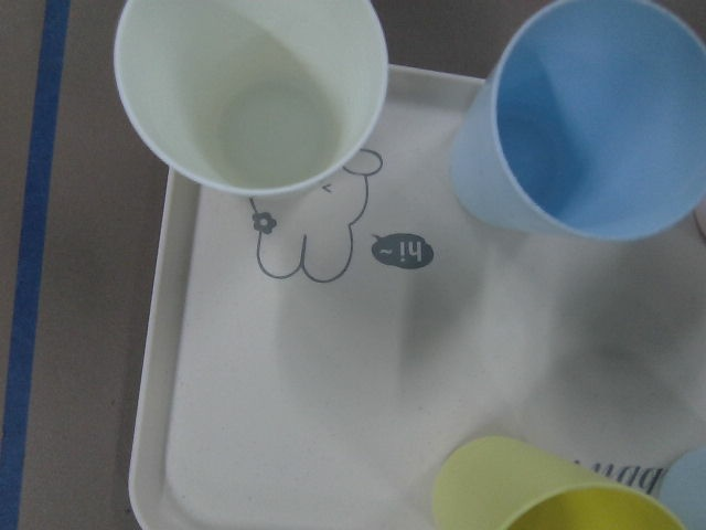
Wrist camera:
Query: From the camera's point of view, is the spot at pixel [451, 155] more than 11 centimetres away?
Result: Yes.
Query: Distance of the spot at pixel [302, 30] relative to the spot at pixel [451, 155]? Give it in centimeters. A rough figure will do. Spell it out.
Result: Eight centimetres.
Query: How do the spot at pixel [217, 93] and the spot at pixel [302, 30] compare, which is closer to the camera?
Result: The spot at pixel [302, 30].
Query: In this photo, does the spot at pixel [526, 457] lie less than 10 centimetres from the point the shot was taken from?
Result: No.
